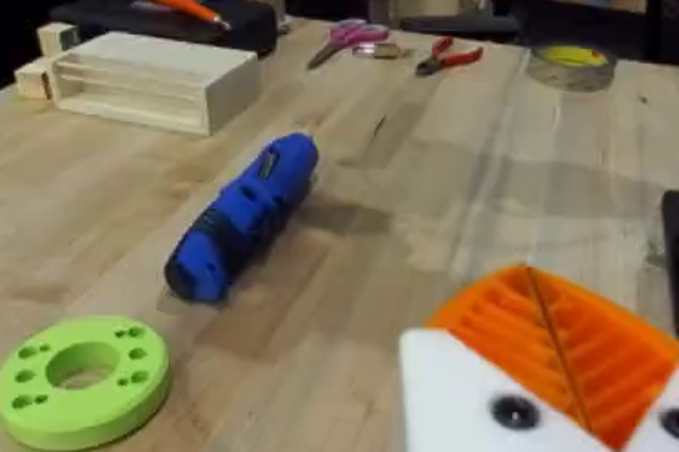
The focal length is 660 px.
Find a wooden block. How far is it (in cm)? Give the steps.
Location: (166, 84)
Endpoints: (52, 68), (257, 97)
Size in the image = sqrt((257 - 52)^2 + (97 - 68)^2) = 207 px
Real size: about 21.0 cm
Distance = focal length * real size / size in the image = 660 * 21.0 / 207 = 67.0 cm
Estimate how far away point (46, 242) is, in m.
0.49
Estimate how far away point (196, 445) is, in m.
0.34
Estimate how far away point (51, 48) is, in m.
0.73
